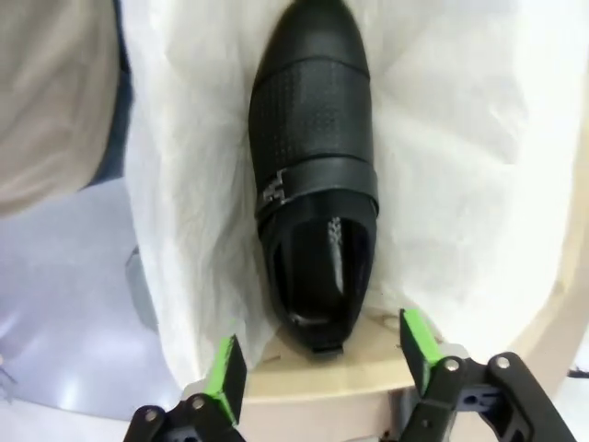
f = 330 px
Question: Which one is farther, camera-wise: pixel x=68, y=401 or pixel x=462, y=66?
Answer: pixel x=68, y=401

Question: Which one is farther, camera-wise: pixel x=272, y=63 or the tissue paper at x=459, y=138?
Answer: the tissue paper at x=459, y=138

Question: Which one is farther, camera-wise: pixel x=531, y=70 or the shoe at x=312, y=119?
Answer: pixel x=531, y=70

